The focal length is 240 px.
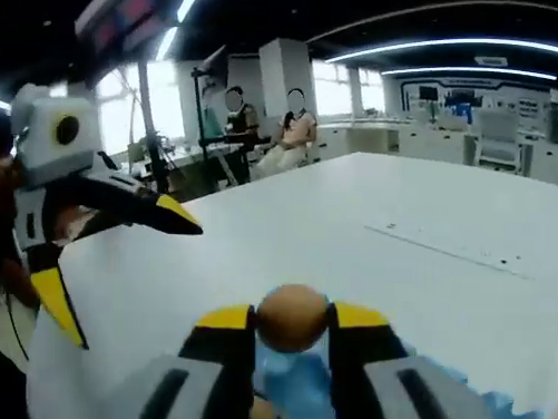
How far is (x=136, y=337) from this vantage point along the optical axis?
0.190m

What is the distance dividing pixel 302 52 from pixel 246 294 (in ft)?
15.039

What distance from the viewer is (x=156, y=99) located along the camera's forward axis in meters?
3.485

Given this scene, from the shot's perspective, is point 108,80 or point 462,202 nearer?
point 462,202

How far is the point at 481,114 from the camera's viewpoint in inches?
53.63

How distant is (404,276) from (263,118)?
461.8 cm

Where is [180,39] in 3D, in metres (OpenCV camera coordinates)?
(-1.731, -2.837, 2.938)

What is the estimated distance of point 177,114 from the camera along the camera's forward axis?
3.794 m

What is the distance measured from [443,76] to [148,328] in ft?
22.610

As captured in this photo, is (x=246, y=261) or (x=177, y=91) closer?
(x=246, y=261)

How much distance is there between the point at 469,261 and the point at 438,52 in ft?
19.703

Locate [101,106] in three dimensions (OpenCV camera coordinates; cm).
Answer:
(-312.4, -170.8, 289.7)

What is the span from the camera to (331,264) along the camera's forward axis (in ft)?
0.937

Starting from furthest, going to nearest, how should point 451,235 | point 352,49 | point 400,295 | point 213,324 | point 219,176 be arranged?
1. point 352,49
2. point 219,176
3. point 451,235
4. point 400,295
5. point 213,324

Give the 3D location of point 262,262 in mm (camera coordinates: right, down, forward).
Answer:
(-23, 72, 312)

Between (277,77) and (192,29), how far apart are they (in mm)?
1760

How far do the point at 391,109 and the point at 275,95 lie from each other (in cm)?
334.5

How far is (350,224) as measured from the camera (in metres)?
0.380

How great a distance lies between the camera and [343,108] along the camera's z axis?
5.198 meters

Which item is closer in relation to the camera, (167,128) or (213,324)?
(213,324)

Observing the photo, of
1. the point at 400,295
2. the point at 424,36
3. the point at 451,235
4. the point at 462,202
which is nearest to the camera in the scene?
the point at 400,295

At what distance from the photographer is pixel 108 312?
220mm

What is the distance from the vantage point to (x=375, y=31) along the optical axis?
309.4 centimetres
